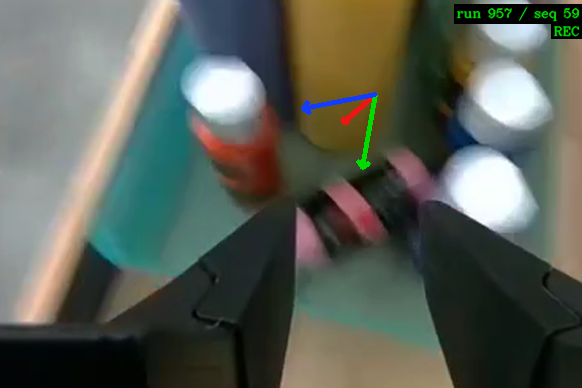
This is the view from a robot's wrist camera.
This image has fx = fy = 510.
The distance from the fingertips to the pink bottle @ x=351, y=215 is 132 millimetres.
